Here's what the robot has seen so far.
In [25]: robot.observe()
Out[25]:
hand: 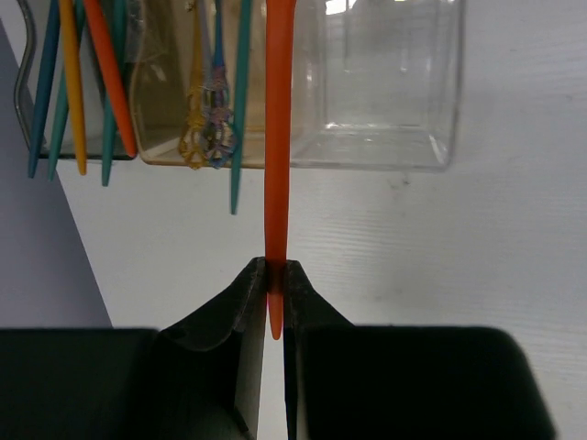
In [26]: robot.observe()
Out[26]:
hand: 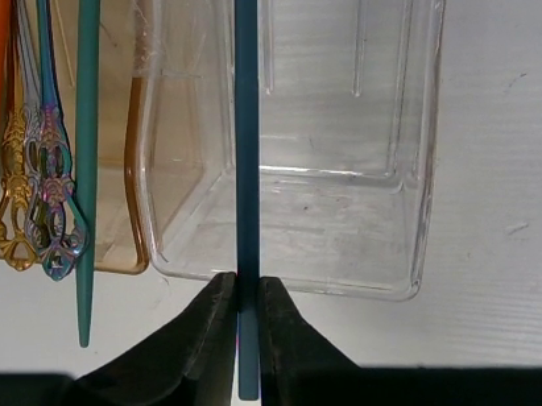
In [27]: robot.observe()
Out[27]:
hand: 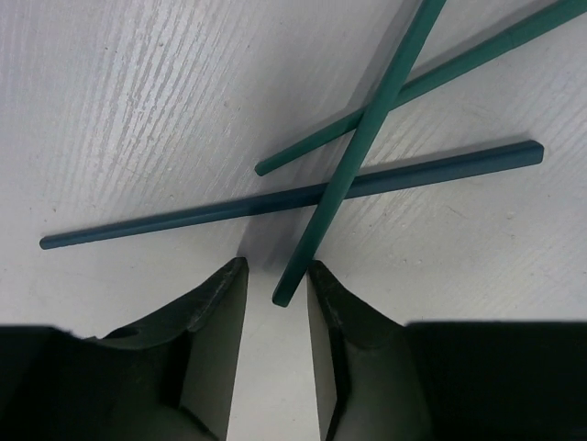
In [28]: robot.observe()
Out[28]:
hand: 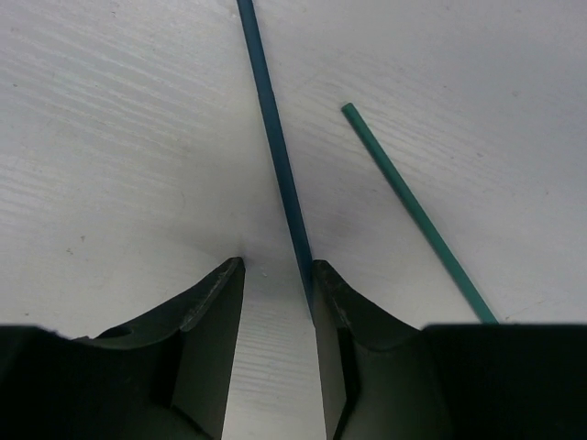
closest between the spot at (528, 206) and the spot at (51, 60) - The spot at (51, 60).
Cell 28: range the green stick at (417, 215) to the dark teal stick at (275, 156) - 66 millimetres.
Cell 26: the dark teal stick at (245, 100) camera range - 135 millimetres.
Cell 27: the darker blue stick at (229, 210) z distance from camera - 133 millimetres.
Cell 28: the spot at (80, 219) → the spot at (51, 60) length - 55 millimetres.
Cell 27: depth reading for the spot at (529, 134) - 119 millimetres.
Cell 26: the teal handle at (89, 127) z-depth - 158 millimetres.
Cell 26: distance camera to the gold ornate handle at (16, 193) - 165 millimetres.
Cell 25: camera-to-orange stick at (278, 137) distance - 115 millimetres.
